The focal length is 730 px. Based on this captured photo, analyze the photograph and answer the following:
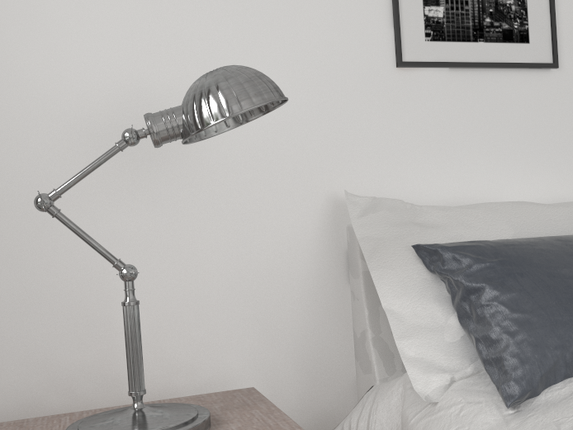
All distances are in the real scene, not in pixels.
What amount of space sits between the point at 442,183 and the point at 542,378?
0.84 meters

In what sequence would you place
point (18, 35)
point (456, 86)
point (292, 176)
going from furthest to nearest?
1. point (456, 86)
2. point (292, 176)
3. point (18, 35)

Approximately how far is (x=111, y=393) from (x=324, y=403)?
0.57 m

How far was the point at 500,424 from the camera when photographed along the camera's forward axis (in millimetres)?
1375

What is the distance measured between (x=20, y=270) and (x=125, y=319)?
537 mm

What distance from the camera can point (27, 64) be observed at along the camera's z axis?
6.04 ft

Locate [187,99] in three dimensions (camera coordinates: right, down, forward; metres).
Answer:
(-0.19, -0.22, 1.41)

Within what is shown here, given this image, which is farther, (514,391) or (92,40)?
(92,40)

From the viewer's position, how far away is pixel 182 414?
140cm

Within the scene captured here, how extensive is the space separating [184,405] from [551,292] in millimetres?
799

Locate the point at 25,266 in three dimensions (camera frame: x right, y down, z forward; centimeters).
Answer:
(-63, 13, 182)

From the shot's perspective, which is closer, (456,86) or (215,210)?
(215,210)

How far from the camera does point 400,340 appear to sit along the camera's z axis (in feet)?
5.33

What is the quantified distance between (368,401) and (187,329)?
1.65ft

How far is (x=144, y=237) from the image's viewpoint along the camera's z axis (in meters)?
1.90

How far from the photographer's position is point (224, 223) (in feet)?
6.41

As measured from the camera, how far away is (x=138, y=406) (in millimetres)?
1403

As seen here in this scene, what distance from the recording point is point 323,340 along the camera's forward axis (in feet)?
6.61

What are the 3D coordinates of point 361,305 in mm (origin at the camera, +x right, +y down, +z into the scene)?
(201, 244, 1950)

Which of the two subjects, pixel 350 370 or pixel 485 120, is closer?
pixel 350 370

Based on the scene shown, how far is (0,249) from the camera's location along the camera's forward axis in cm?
181

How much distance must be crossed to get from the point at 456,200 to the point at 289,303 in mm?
591

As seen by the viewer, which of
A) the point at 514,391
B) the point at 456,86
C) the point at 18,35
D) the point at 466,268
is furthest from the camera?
the point at 456,86
